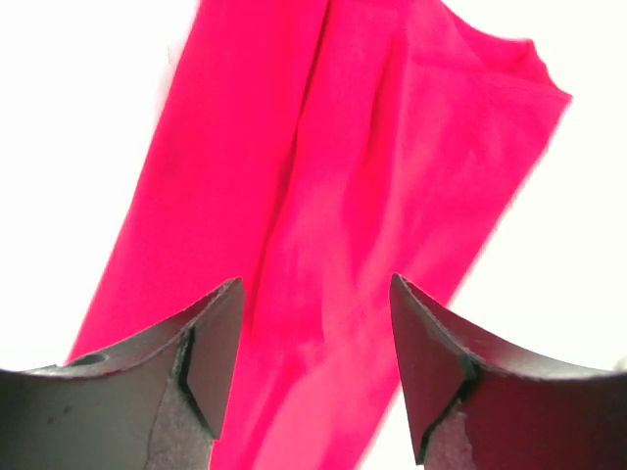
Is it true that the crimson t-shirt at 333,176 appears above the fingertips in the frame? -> Yes.
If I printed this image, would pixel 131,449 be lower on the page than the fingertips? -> Yes.
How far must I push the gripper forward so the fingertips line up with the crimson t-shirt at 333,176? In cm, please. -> Approx. 9 centimeters.
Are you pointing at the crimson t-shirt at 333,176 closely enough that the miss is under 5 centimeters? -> Yes.
